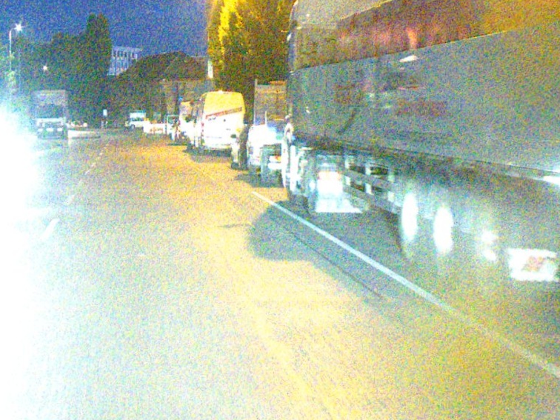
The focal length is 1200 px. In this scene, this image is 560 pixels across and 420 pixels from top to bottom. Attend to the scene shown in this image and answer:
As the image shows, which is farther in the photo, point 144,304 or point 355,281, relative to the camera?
point 355,281

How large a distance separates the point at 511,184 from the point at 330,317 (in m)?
1.78

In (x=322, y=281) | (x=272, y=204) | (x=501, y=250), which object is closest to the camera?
(x=501, y=250)

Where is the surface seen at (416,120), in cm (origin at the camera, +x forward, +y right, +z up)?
(1251, 140, 89)

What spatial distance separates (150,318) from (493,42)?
11.6 ft

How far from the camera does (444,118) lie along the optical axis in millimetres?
11411

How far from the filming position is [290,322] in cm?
929

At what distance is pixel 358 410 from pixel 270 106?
2508cm

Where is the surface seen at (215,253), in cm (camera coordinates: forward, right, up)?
(1378, -75, -48)

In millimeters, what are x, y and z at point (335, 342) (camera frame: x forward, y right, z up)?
(8525, 378, -879)

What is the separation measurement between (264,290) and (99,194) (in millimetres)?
12763

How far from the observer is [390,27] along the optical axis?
14.9 m

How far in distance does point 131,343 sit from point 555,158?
3211 millimetres

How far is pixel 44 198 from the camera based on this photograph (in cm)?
2208

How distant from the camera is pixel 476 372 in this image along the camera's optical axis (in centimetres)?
765

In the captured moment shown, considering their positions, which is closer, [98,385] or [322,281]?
[98,385]

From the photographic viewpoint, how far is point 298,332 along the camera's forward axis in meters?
8.87

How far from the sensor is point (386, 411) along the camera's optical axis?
6619 mm

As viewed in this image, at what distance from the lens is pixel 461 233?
1115cm

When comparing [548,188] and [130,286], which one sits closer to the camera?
[548,188]

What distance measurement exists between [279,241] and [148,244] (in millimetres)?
1684

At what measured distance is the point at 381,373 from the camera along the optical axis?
7458 millimetres

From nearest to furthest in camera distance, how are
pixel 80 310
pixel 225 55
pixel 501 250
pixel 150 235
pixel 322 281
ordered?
pixel 80 310 < pixel 501 250 < pixel 322 281 < pixel 150 235 < pixel 225 55
